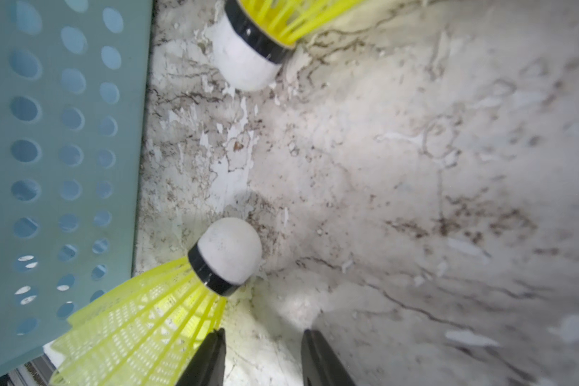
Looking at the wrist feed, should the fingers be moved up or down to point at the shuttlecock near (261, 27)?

up

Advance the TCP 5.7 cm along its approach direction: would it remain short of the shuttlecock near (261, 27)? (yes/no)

no

